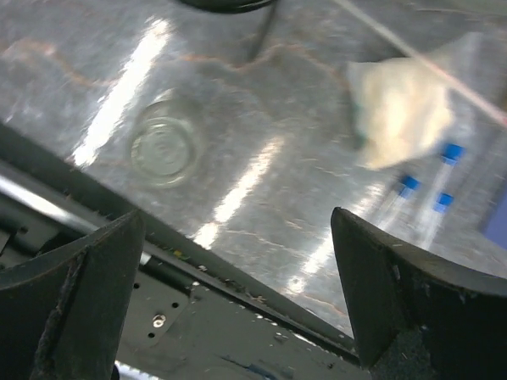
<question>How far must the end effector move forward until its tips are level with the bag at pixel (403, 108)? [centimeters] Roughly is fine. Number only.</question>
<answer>11</answer>
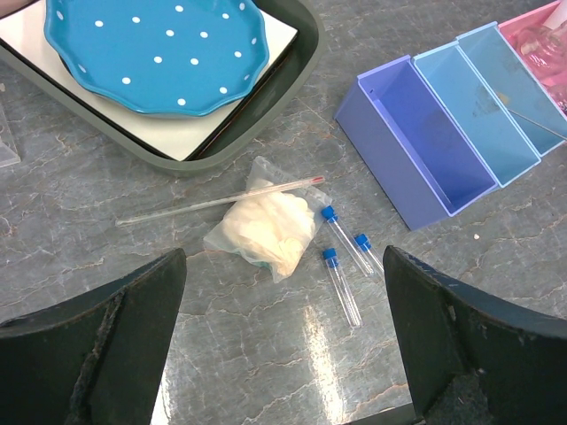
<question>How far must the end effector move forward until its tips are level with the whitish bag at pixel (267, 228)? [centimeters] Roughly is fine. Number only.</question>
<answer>12</answer>
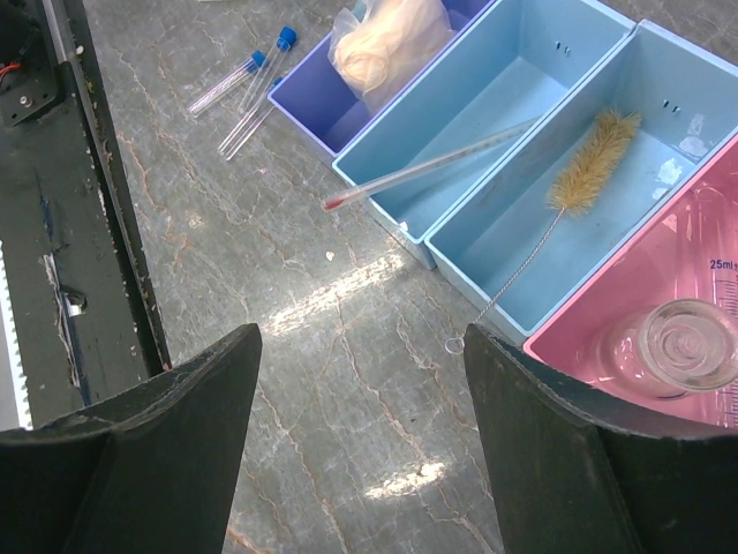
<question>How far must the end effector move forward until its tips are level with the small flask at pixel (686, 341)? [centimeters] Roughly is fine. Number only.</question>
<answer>2</answer>
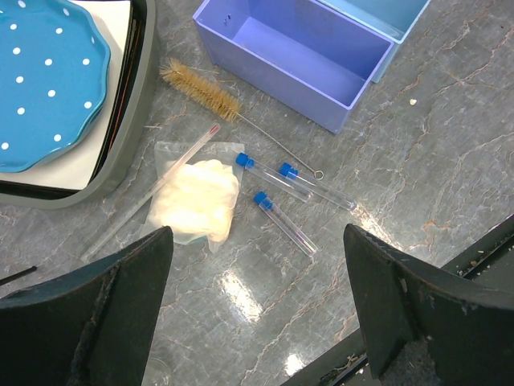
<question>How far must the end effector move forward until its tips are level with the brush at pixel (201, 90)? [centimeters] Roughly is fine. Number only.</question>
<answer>22</answer>
